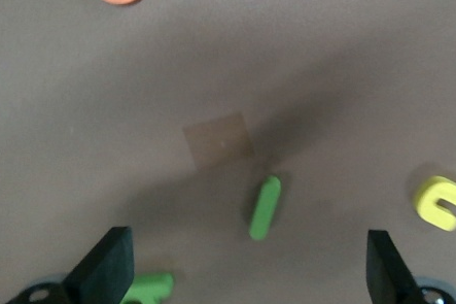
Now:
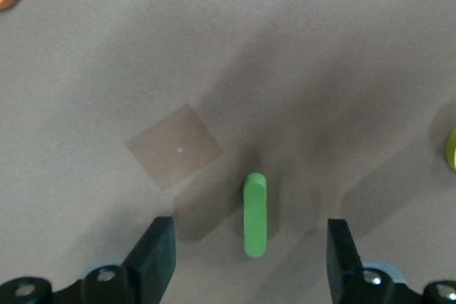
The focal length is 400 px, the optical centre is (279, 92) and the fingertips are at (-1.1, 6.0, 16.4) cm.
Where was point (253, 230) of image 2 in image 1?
[260, 220]
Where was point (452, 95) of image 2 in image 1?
[430, 158]
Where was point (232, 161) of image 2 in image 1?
[258, 162]
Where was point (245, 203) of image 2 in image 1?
[260, 198]
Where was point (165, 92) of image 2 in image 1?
[226, 98]
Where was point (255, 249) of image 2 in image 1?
[258, 234]
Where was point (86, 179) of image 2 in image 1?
[142, 147]
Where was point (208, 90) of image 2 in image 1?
[258, 105]
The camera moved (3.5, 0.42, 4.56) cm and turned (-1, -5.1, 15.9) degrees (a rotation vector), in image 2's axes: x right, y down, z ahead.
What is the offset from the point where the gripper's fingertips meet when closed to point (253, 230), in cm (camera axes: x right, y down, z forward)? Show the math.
Match in image 1: (260, 220)
Lens distortion: small
With the camera's turn undone = (260, 220) rotated by (1, 5.1, -15.9) degrees = (330, 208)
Shift in x = 330 − 253 = 77 px
Pixels from centre = 330 − 279 = 51 px
Depth = (focal length × move right − pixels from centre × move ahead) ÷ shift = (400 × 3.5 − 51 × 4.56) ÷ 77 = (1400 − 232.56) ÷ 77 = 1167.44 ÷ 77 = 15.2 cm
Right of the camera = (x − centre x) × depth ÷ focal length = (253 − 279) × 15.2 ÷ 400 = -1.0 cm
Down from the camera = (y − centre y) × depth ÷ focal length = (230 − 92) × 15.2 ÷ 400 = 5.2 cm
From the fingertips = (right, down, depth) − fingertips = (-1.0, 5.2, 15.2) − (-1.1, 6.0, 16.4) = (0.1, -0.8, -1.2) cm
Would the fingertips close on that exact spot? yes
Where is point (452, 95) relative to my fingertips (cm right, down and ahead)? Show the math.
Match in image 1: (430, 158)
Lens distortion: small
With the camera's turn undone = (430, 158) rotated by (1, 5.1, -15.9) degrees = (484, 103)
Shift in x = 484 − 452 = 32 px
Pixels from centre = 484 − 279 = 205 px
Depth = (focal length × move right − pixels from centre × move ahead) ÷ shift = (400 × 3.5 − 205 × 4.56) ÷ 32 = (1400 − 934.8) ÷ 32 = 465.2 ÷ 32 = 14.5 cm
Right of the camera = (x − centre x) × depth ÷ focal length = (452 − 279) × 14.5 ÷ 400 = 6.3 cm
Down from the camera = (y − centre y) × depth ÷ focal length = (95 − 92) × 14.5 ÷ 400 = 0.1 cm
From the fingertips = (right, down, depth) − fingertips = (6.3, 0.1, 14.5) − (-1.1, 6.0, 16.4) = (7.4, -5.9, -1.9) cm
Would the fingertips close on that exact spot? no
